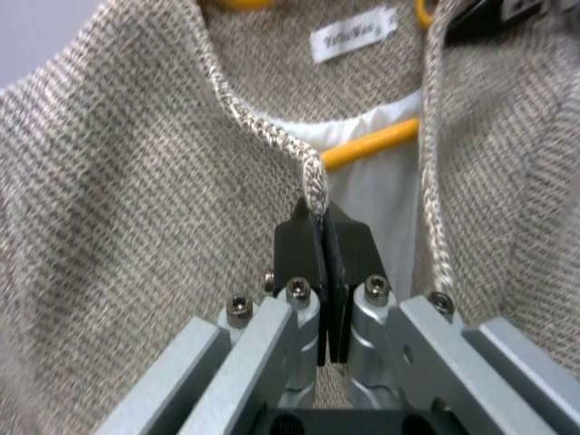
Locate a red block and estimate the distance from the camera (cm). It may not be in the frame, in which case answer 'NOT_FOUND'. NOT_FOUND
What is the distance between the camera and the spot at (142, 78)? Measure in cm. Approx. 15.1cm
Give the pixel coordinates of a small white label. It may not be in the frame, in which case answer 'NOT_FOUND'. (354, 34)
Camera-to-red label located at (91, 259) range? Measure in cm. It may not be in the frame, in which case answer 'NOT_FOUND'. NOT_FOUND
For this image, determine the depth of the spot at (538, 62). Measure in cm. Approx. 16.4cm
